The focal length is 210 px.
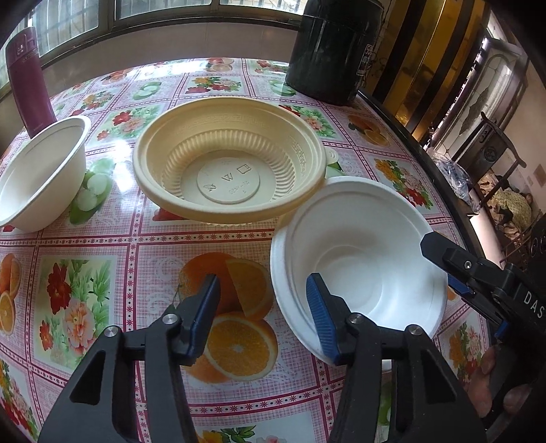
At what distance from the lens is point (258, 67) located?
38.3 centimetres

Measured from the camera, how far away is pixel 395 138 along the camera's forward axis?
309 millimetres

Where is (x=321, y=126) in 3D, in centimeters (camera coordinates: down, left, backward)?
(-13.9, -8.5, -27.1)

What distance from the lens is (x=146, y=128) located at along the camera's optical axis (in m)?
0.137

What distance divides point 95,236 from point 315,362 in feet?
0.629

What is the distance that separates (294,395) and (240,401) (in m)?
0.035

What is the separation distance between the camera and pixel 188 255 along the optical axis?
142 mm

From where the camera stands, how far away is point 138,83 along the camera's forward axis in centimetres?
29.9

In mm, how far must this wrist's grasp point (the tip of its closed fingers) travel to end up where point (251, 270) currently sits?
16

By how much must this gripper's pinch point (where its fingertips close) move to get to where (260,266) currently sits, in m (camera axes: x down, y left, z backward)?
(-0.004, 0.001, -0.017)

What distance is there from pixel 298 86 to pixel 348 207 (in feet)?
0.991

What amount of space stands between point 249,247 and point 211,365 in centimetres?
8.7

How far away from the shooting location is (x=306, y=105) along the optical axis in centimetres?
30.5

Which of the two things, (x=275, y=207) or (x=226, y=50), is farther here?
(x=226, y=50)

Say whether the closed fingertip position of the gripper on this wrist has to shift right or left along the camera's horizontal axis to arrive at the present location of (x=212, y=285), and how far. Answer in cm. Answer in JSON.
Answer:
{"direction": "left", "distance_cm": 2.4}

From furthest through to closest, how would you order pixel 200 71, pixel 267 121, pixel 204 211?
pixel 200 71 → pixel 267 121 → pixel 204 211

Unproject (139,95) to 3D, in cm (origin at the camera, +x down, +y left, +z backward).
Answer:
(-22.2, 21.3, -26.8)

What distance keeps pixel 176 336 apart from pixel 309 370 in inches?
3.71

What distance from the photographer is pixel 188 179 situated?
177 millimetres

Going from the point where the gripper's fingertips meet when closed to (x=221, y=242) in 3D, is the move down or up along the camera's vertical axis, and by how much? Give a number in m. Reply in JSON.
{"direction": "up", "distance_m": 0.021}

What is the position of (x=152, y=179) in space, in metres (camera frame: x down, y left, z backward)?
(-0.026, 0.067, -0.113)

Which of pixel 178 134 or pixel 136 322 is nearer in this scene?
pixel 136 322

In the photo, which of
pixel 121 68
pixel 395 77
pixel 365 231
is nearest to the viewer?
pixel 365 231

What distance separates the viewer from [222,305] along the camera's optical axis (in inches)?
5.03

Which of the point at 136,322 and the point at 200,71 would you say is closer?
the point at 136,322

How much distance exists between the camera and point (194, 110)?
0.560ft

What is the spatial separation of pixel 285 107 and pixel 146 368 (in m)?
0.336
